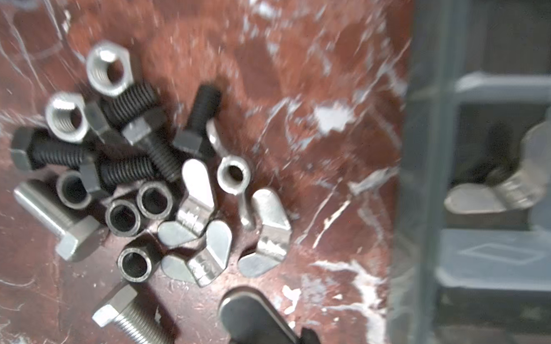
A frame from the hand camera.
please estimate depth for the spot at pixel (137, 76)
15.0 cm
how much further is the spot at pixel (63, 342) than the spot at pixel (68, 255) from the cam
3.5 cm
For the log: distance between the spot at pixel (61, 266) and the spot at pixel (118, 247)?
4.1 cm
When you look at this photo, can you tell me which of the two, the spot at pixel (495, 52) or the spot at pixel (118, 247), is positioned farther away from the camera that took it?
The spot at pixel (118, 247)
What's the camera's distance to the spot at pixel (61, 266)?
17.4 cm
